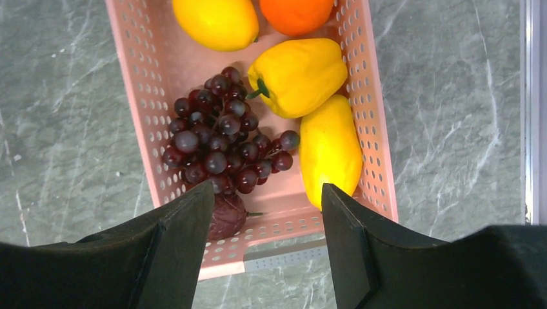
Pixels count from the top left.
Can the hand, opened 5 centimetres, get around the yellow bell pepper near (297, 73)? no
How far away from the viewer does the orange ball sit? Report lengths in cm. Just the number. 24.8
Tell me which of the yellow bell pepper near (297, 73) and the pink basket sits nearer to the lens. yellow bell pepper
